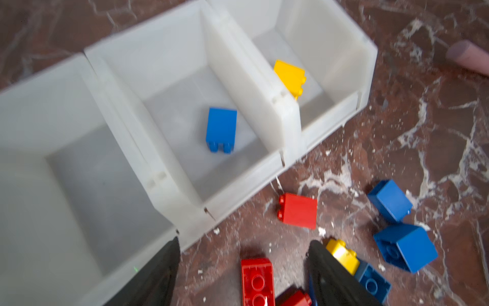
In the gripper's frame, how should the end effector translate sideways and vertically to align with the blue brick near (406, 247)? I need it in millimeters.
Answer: right 179 millimeters and down 83 millimeters
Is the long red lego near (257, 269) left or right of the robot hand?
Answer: right
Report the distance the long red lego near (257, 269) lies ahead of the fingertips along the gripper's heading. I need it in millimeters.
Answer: 48 millimeters
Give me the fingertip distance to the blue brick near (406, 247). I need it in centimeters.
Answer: 20.6 centimeters
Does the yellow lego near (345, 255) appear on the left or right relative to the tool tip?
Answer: right
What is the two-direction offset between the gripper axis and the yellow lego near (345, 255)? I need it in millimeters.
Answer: right 116 millimeters and down 96 millimeters
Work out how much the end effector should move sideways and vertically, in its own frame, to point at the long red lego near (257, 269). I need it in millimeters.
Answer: right 15 millimeters and down 95 millimeters
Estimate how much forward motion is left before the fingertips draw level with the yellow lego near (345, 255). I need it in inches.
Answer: 2.4 inches
